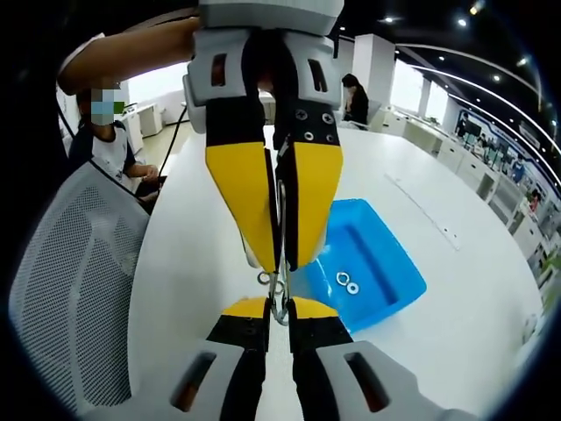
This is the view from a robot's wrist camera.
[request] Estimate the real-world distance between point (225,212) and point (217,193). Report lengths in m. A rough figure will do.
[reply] ~0.06 m
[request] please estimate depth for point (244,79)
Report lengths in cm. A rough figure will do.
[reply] ~6 cm
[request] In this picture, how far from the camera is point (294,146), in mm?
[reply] ~65 mm
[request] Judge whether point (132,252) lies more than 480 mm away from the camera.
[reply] nope
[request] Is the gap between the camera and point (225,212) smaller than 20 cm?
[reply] nope
